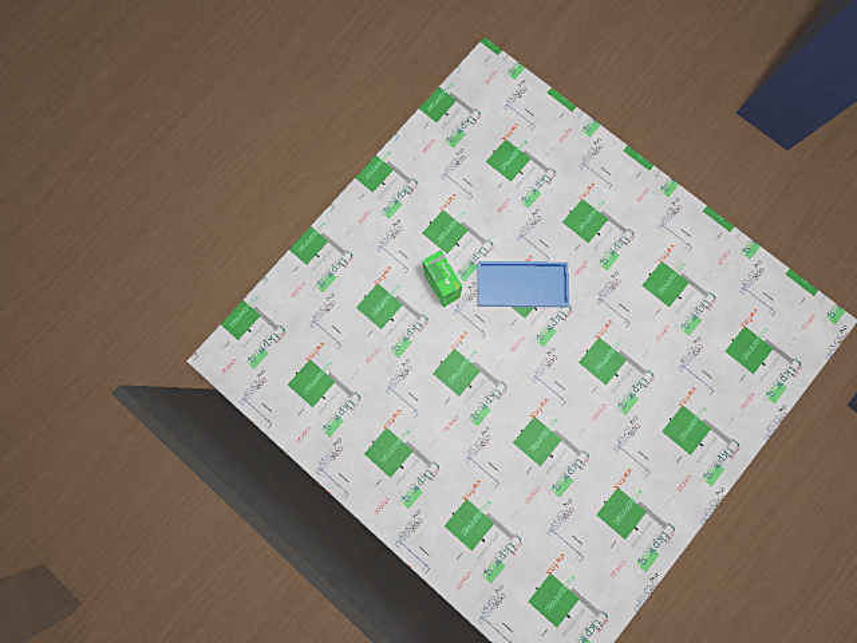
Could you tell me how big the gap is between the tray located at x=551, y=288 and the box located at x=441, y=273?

3.4 centimeters

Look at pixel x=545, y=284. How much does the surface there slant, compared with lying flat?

0 deg

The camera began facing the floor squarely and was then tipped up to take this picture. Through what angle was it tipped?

8 deg

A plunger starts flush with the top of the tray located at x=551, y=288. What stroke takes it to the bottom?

1.6 centimeters

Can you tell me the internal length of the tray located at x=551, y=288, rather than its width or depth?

16.4 centimeters

